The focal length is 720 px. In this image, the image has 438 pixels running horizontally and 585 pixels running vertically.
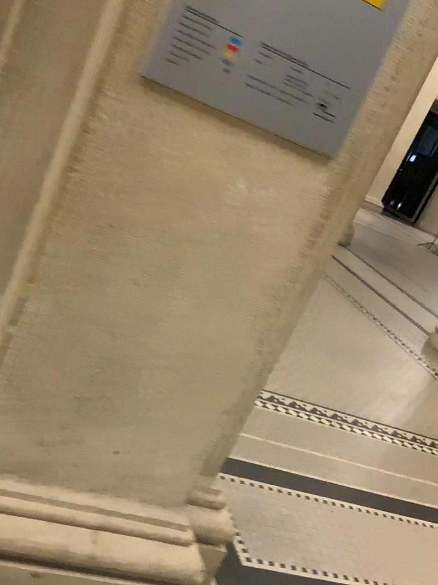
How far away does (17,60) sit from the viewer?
1.44 m

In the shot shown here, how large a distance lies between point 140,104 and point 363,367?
11.5ft

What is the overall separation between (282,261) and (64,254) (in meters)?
0.46

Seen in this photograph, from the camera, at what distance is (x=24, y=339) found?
1.46m

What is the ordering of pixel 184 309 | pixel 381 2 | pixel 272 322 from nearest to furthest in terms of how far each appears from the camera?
pixel 381 2
pixel 184 309
pixel 272 322

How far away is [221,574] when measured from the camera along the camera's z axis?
2034 mm

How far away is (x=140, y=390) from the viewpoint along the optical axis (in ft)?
5.16

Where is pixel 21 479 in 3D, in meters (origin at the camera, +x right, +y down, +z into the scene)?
(-0.44, 0.41, 1.58)

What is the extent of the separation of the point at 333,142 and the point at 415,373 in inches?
151

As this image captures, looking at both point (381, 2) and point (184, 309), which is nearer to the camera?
point (381, 2)

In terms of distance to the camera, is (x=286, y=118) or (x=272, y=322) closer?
(x=286, y=118)

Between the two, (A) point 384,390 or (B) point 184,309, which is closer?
(B) point 184,309

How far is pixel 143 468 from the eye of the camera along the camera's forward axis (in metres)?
1.65

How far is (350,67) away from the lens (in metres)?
1.40

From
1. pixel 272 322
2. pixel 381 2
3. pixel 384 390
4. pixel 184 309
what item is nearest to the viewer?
pixel 381 2

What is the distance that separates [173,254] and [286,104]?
361mm

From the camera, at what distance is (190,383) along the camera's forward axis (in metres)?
1.60

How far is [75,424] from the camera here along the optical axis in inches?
61.6

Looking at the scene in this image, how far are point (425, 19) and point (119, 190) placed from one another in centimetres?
67

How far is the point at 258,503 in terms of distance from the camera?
252cm

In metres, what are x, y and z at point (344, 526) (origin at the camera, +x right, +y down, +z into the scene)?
(0.45, 0.85, 2.62)

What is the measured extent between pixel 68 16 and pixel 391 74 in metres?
0.63

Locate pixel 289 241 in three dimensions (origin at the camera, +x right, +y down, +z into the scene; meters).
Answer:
(0.15, -0.11, 1.53)
